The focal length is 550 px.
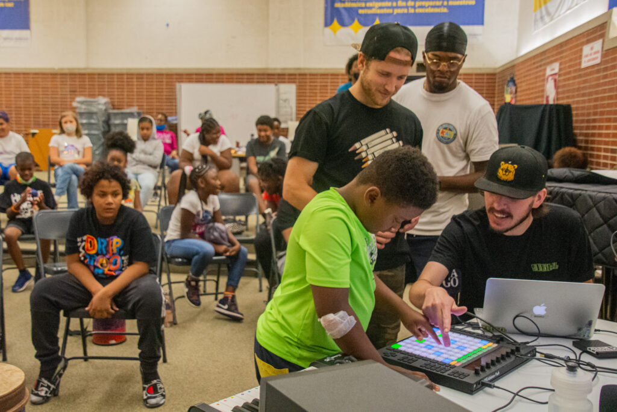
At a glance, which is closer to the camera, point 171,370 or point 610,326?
point 610,326

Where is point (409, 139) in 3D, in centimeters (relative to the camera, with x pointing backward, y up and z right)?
(-198, 24, 36)

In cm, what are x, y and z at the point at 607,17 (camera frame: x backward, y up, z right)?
(-519, 177, 282)

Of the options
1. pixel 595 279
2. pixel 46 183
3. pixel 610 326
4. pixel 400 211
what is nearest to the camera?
pixel 400 211

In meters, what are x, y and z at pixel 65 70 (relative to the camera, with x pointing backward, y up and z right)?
(-11.30, 2.78, -4.97)

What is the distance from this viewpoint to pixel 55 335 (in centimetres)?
270

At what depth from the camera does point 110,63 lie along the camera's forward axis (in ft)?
37.0

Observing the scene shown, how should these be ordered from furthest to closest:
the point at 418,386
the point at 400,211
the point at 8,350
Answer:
1. the point at 8,350
2. the point at 400,211
3. the point at 418,386

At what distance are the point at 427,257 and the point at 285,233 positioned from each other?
74 centimetres

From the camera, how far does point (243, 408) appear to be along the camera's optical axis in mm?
1037

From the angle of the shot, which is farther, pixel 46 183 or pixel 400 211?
pixel 46 183

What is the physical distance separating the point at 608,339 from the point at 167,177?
978 centimetres

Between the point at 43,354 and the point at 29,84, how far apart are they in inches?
408

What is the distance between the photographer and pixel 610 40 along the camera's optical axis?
5.15 m

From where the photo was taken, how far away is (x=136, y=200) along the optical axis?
583 cm

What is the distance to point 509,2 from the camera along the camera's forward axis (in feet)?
32.3

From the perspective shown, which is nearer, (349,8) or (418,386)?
(418,386)

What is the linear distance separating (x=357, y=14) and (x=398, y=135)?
8.73 metres

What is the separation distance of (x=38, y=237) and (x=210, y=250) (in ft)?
3.62

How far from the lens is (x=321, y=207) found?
4.42 ft

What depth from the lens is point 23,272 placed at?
4527 millimetres

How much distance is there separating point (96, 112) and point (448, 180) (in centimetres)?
983

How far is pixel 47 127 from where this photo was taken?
1160 centimetres
